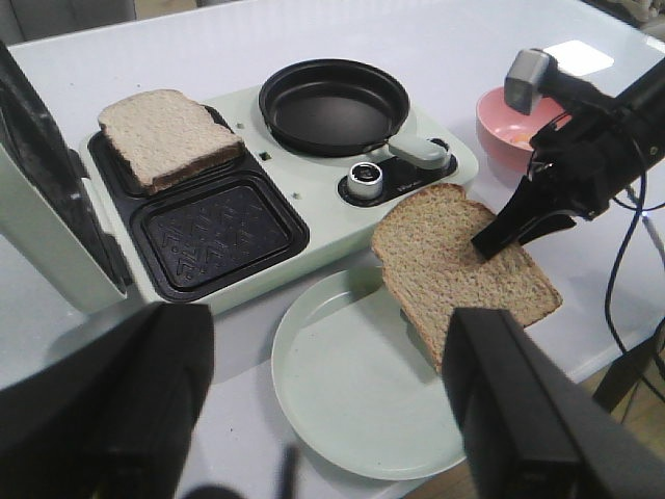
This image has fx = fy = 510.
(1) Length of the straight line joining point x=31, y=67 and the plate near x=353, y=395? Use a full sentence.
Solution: From point x=31, y=67 to the plate near x=353, y=395 it is 25.9 in.
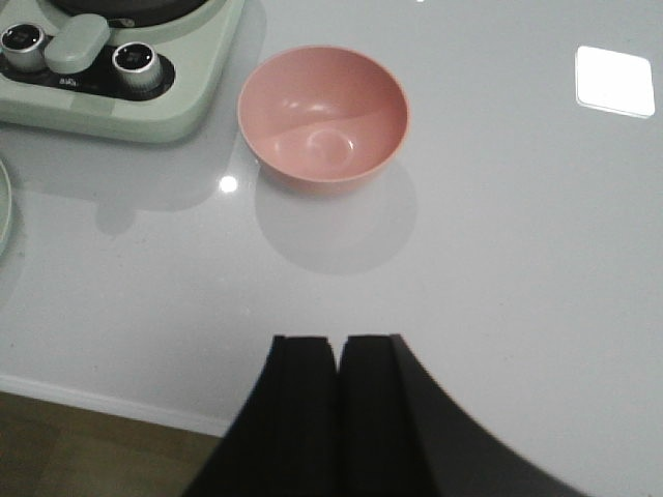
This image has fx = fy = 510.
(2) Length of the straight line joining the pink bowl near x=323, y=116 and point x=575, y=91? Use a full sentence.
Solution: From the pink bowl near x=323, y=116 to point x=575, y=91 it is 9.9 in.
